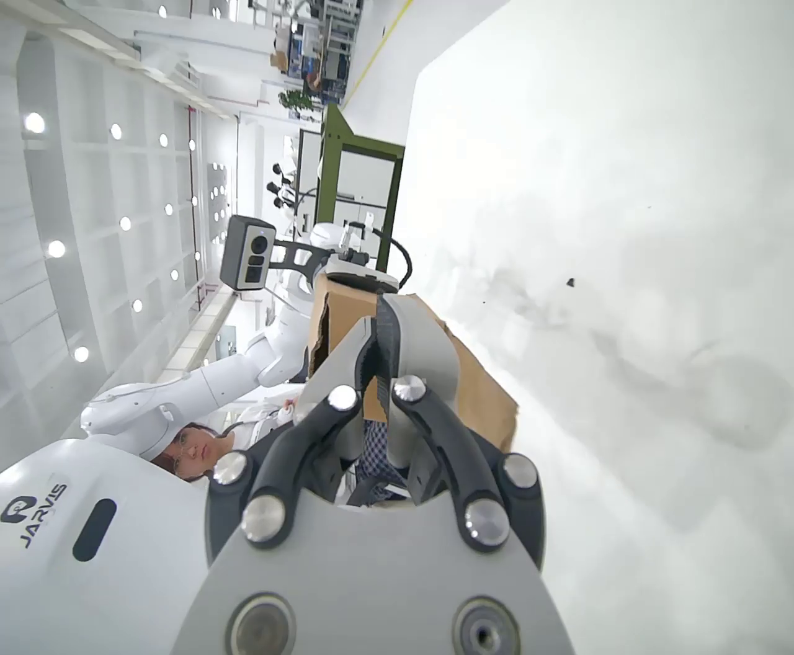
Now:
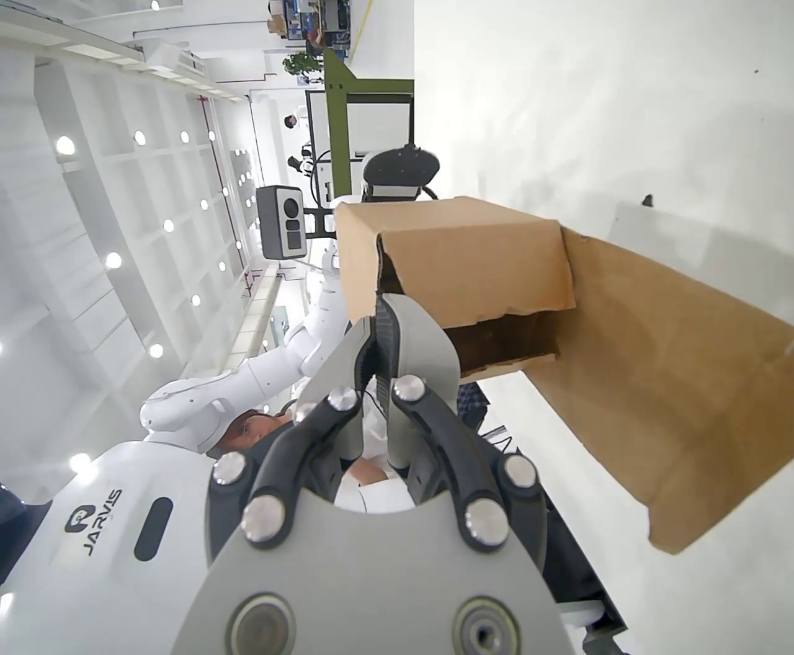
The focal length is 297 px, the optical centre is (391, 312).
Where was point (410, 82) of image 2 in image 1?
[401, 147]
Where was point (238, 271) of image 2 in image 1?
[191, 282]
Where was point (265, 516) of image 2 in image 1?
on the gripper
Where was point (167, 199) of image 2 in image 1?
[130, 197]
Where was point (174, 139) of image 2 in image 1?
[152, 140]
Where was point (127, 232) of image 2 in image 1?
[78, 222]
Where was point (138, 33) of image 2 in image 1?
[139, 33]
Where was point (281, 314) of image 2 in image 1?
[230, 334]
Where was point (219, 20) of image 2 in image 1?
[224, 42]
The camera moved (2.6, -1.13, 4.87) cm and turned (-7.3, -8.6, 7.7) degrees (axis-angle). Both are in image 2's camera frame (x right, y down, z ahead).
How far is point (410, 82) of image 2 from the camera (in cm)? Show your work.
Match in image 1: (401, 147)
Lens distortion: too large to triangulate
Depth by eye ≈ 70.2 cm
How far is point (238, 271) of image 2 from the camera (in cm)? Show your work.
Match in image 1: (191, 282)
Lens distortion: small
With the camera's turn undone = (191, 282) rotated by (7.3, 8.6, -7.7) degrees = (243, 270)
Shift in x = 243 − 238 = 5 px, too small to triangulate
Depth by eye ≈ 639.8 cm
